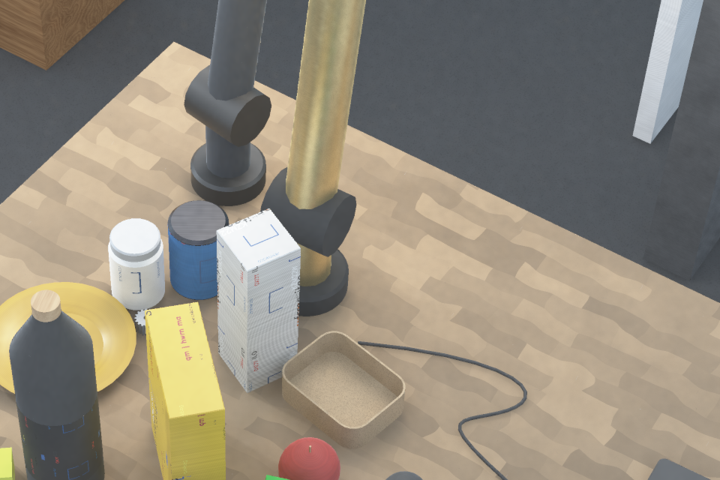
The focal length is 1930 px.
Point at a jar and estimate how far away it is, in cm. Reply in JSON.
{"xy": [136, 264], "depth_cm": 231.5}
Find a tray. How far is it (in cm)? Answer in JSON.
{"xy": [343, 389], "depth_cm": 231.0}
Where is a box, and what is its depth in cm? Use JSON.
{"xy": [184, 395], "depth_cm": 203.0}
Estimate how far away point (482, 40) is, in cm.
379.2
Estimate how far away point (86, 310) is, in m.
2.368
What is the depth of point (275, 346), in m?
2.268
